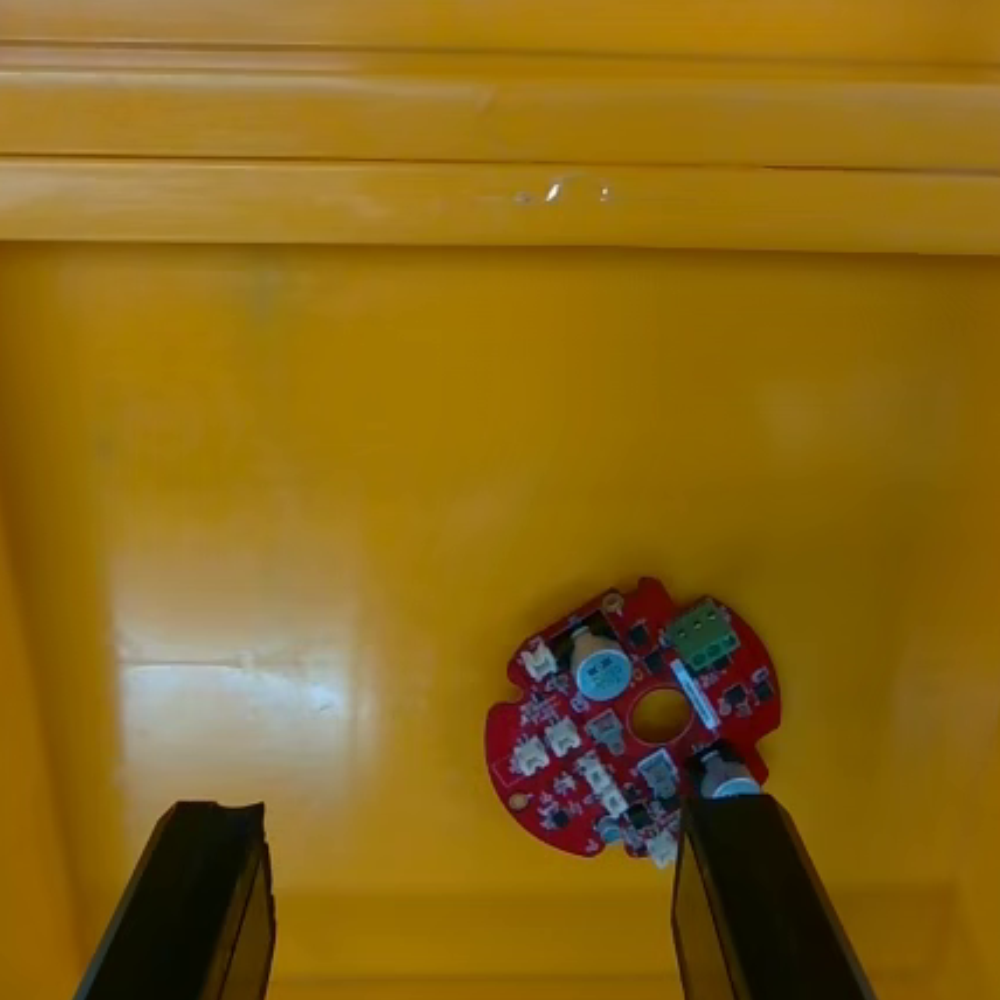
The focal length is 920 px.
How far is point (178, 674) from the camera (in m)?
0.276
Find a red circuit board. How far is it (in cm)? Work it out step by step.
Pixel: (564, 765)
Edge pixels: (518, 818), (746, 625)
Size in pixels = sqrt((746 - 518)**2 + (818 - 625)**2) = 299 px
Real size ~ 9.0 cm
Distance = focal length * real size / size in pixels = 920 * 9.0 / 299 = 27.7 cm
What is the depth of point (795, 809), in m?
0.298
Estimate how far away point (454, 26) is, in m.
0.217
